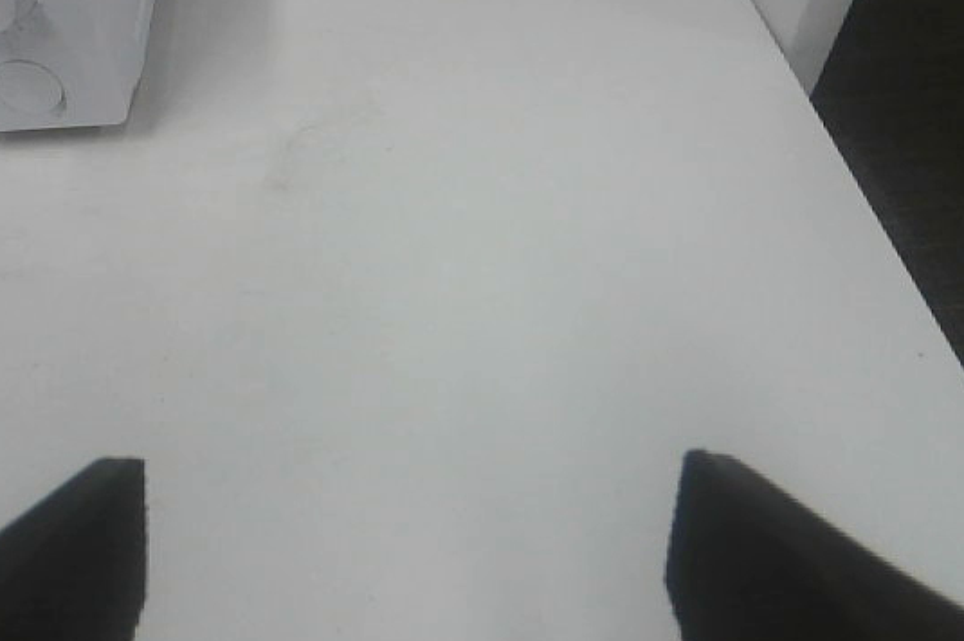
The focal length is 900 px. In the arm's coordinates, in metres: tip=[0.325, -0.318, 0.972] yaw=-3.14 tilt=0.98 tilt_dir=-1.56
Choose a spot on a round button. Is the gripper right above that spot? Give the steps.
Round button: at (26, 85)
Spot straight below the gripper: below the image
Gap right in the image ≈ -0.199 m
Gap up in the image ≈ 0.323 m
Image right, in the arm's axes = (cos(yaw), sin(yaw)) = (cos(-3.14), sin(-3.14)) = (-1.000, -0.002)
Image up, in the arm's axes = (-sin(yaw), cos(yaw)) = (0.002, -1.000)
Move = gap right × image right + gap up × image up = -0.199 × (-1.000, -0.002) + 0.323 × (0.002, -1.000) = (0.200, -0.323) m
Goal = tip + move = (0.325, -0.318) + (0.200, -0.323) = (0.525, -0.641) m
Length of the move = √(0.200² + (-0.323)²) = 0.380 m
Lined up (within 0.02 m)? 0.380 ≥ 0.02, so no
